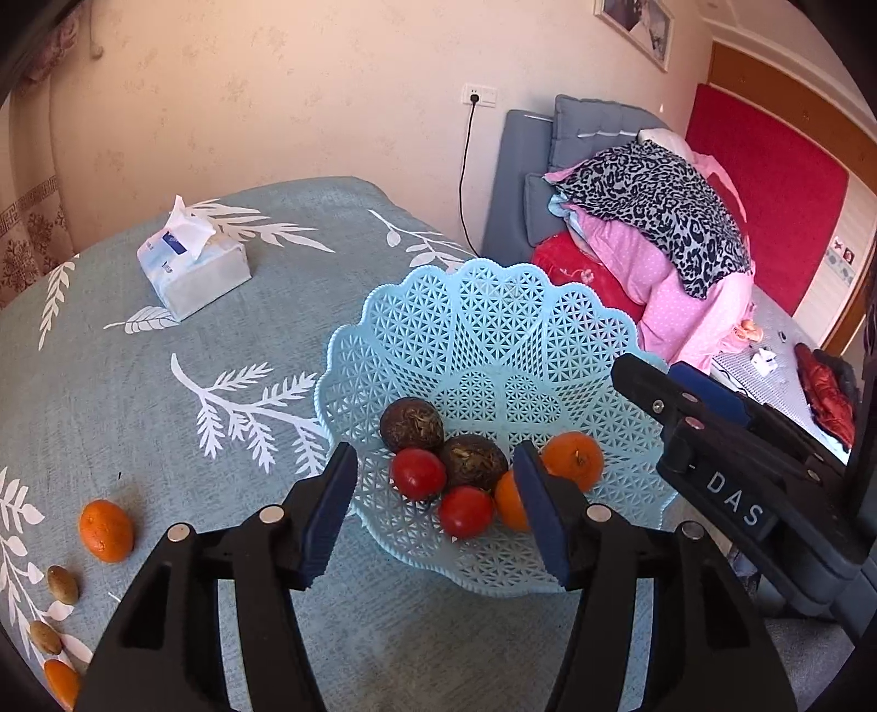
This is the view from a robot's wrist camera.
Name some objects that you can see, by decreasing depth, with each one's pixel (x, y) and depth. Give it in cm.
gray pillow: [541, 224]; 132.2 cm
red garment: [563, 263]; 126.9 cm
gray pillow: [582, 128]; 110.4 cm
white power outlet: [488, 96]; 106.3 cm
leopard print cloth: [645, 187]; 101.2 cm
light blue plastic basket: [509, 356]; 25.1 cm
white tissue pack: [188, 264]; 22.8 cm
dark brown round fruit: [409, 422]; 18.3 cm
dark brown round fruit: [475, 460]; 17.2 cm
orange citrus fruit: [575, 457]; 16.8 cm
red tomato: [419, 475]; 15.8 cm
orange citrus fruit: [509, 506]; 15.1 cm
red tomato: [464, 511]; 14.8 cm

